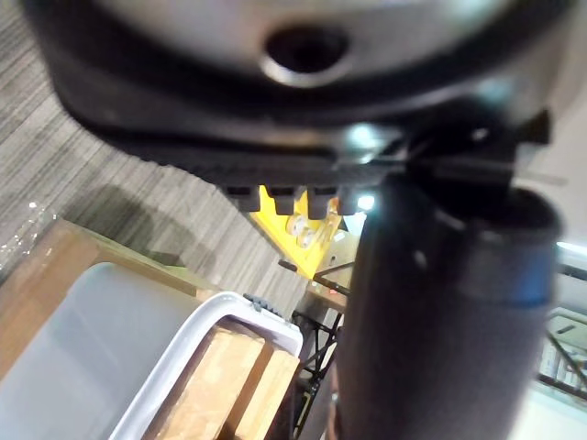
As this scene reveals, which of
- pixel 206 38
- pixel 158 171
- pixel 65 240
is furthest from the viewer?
pixel 158 171

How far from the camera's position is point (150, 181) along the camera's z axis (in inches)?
30.99

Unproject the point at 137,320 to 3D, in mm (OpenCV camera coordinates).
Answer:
(-253, 127, 407)

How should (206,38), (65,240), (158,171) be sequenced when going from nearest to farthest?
(206,38)
(65,240)
(158,171)

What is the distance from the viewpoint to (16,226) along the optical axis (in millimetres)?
563

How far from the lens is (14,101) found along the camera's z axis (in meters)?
0.498

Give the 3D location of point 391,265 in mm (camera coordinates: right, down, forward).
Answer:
(14, 5, 46)

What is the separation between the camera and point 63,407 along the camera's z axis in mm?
391

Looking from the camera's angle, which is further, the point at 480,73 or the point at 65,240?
the point at 65,240

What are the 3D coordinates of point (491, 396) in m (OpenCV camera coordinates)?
(0.028, 0.025, 0.042)

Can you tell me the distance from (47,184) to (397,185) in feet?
2.620

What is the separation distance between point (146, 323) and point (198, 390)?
12.2cm

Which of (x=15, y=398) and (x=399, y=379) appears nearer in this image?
(x=399, y=379)

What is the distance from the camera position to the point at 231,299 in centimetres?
42.4

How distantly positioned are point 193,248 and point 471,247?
3.508ft

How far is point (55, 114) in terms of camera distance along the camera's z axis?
22.03 inches

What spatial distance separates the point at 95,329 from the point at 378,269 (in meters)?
0.540

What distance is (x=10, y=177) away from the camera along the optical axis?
53.0 cm

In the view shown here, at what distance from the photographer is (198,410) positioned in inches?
15.38

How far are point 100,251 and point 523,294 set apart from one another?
2.176 feet

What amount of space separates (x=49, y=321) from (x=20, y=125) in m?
0.383

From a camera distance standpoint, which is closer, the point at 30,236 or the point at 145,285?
the point at 145,285

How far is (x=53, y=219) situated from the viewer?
0.615 m
